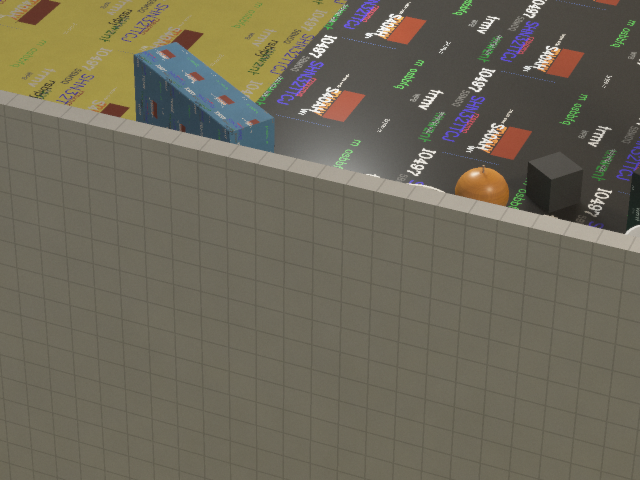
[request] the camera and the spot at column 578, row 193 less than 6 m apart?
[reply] yes
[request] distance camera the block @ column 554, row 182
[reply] 2.54 m
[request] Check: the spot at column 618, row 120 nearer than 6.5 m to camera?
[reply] yes
